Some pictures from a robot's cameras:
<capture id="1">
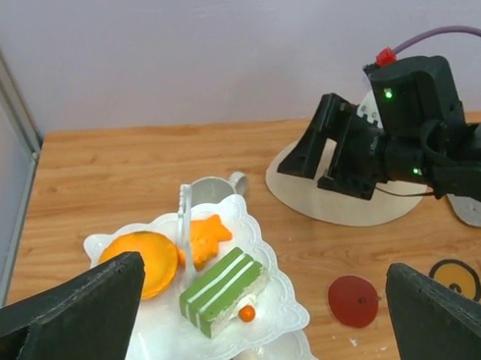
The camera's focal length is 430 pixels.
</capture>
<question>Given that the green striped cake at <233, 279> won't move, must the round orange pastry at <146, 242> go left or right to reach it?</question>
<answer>right</answer>
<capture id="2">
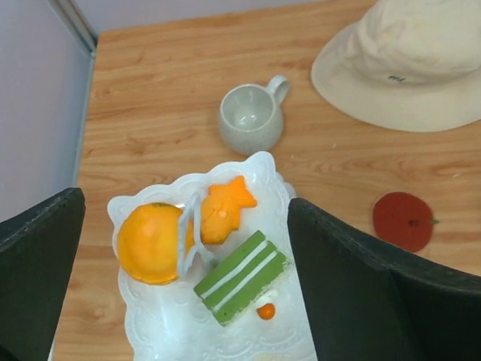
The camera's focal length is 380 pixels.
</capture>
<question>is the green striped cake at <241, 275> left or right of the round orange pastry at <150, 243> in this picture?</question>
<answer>right</answer>
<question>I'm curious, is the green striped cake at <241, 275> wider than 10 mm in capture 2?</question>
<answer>yep</answer>
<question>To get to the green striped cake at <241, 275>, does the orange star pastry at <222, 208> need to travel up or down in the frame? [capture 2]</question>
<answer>down</answer>
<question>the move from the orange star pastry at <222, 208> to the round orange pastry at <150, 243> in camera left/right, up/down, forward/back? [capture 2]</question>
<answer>54 mm to the left / 23 mm down / 18 mm back</answer>
